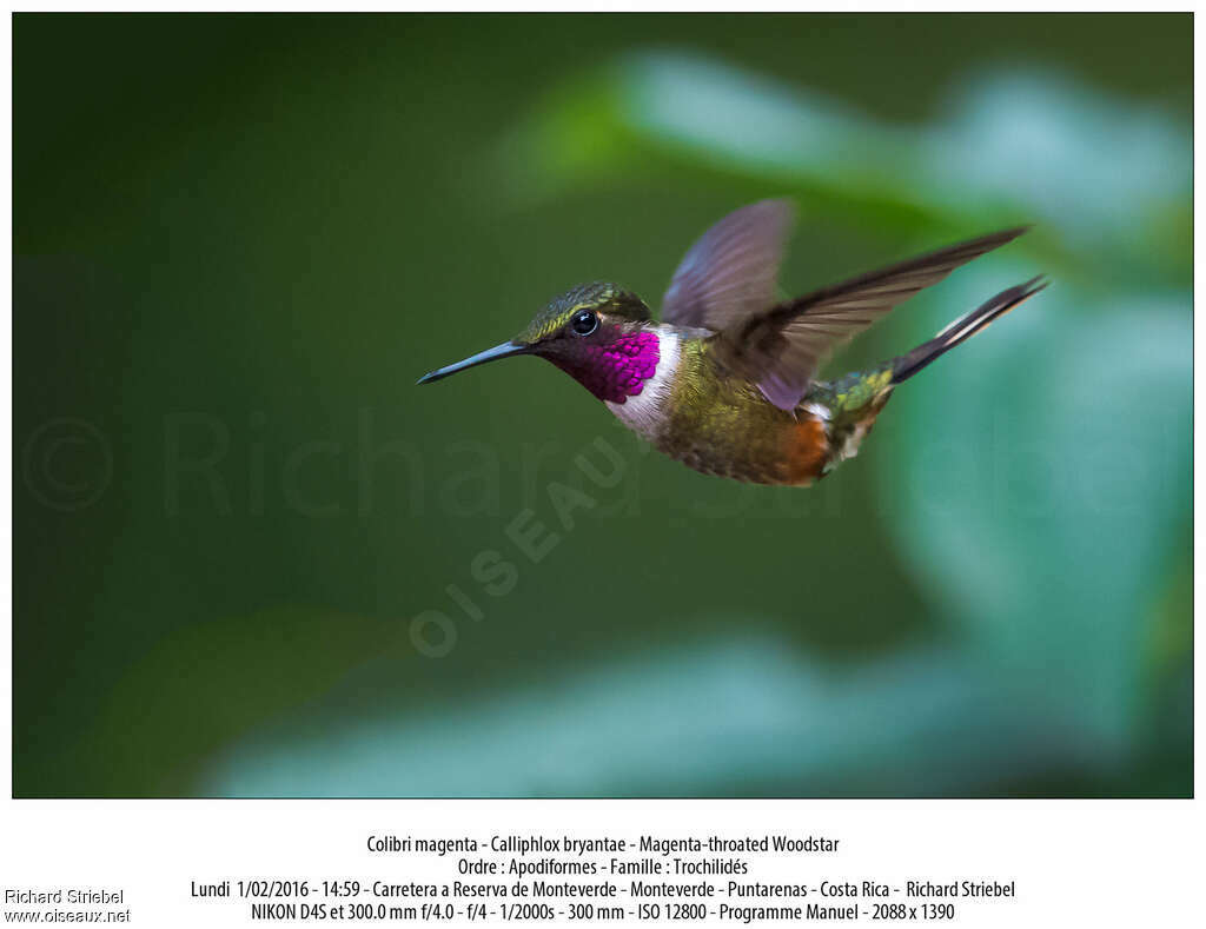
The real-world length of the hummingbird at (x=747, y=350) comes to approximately 0.086 m.
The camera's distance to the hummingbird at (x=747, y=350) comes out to 0.207 m.
